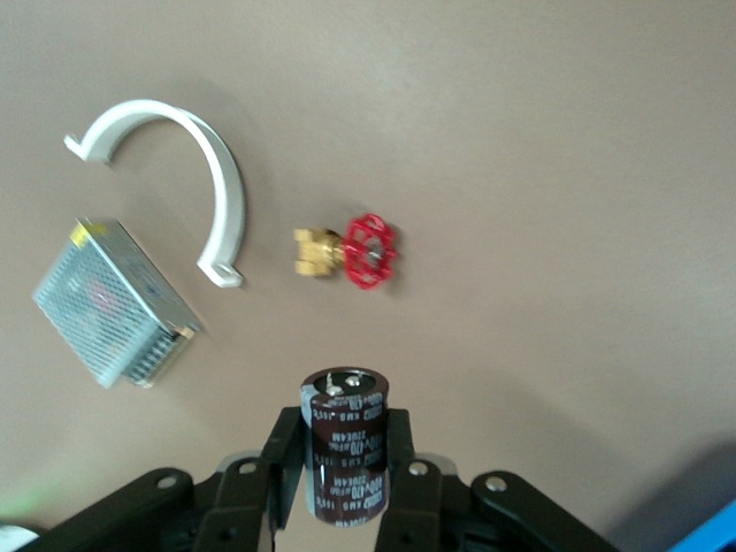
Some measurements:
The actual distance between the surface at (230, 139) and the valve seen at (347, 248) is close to 153 mm.
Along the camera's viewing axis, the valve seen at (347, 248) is 290 mm out.
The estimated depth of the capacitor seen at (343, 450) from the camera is 145 mm.
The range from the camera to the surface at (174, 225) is 392 mm.
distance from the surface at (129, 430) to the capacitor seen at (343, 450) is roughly 394 mm
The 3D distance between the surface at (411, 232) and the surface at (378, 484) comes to 202 mm.
